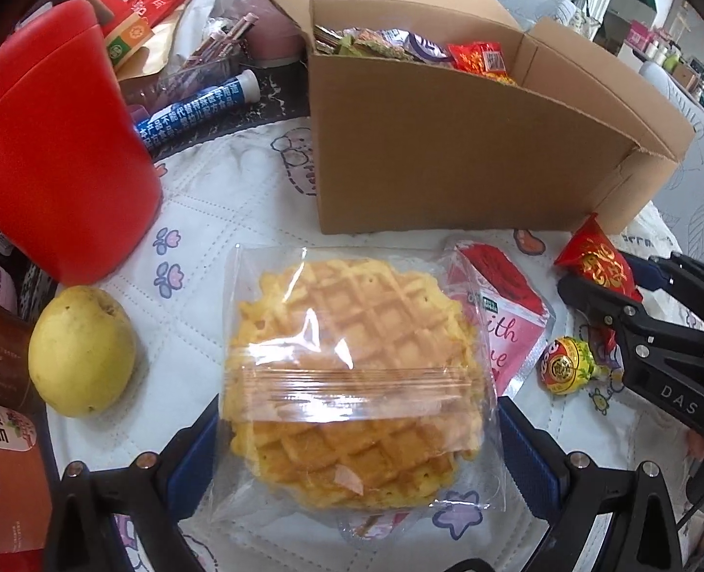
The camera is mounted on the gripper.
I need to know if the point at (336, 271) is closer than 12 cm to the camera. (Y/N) Y.
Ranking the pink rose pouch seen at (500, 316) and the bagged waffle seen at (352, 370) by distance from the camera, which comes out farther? The pink rose pouch.
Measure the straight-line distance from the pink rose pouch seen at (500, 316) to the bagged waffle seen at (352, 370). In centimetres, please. Approximately 7.6 cm.
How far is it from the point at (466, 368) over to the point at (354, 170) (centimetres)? Approximately 8.1 cm.
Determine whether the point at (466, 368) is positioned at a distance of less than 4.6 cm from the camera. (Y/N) N.
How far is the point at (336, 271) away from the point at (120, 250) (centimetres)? Approximately 12.9 cm.
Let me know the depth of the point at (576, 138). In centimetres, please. Approximately 8.4 cm.
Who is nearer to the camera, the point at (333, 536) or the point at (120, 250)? The point at (333, 536).
